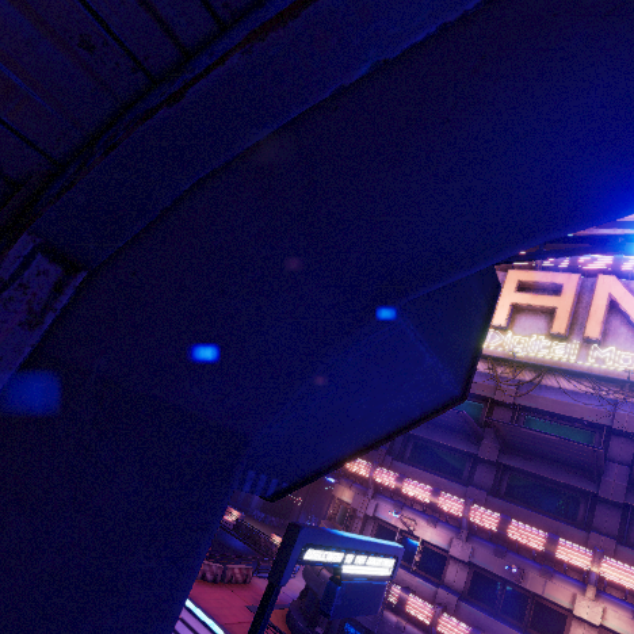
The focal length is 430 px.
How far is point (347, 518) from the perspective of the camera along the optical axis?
2325 cm

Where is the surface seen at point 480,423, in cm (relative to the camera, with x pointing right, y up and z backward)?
(846, -556, -2251)

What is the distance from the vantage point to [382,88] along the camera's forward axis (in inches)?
104

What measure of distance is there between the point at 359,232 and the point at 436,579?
2183 cm

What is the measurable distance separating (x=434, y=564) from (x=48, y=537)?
21846mm

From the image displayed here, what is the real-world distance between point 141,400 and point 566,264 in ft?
80.5

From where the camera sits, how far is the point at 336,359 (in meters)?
6.44

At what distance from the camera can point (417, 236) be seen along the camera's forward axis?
369cm

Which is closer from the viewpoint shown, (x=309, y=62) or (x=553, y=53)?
(x=309, y=62)

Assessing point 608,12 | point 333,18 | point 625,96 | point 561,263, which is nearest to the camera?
point 333,18

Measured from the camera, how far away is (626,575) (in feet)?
52.7

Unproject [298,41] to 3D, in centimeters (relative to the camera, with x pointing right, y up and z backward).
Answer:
(-8, 116, -187)

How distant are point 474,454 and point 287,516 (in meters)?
37.9

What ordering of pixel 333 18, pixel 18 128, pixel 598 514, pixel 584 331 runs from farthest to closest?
1. pixel 584 331
2. pixel 598 514
3. pixel 18 128
4. pixel 333 18

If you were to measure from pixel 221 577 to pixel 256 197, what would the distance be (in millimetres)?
27793

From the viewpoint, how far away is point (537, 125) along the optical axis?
2.99 meters

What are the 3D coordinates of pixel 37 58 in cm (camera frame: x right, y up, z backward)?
(-128, 118, -200)

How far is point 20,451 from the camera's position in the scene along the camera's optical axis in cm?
277

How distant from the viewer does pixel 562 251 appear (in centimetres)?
641

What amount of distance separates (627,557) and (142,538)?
20.5 metres

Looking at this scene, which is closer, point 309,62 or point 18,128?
point 309,62

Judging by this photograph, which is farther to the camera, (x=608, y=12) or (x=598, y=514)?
(x=598, y=514)

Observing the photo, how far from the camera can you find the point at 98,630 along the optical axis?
3357mm
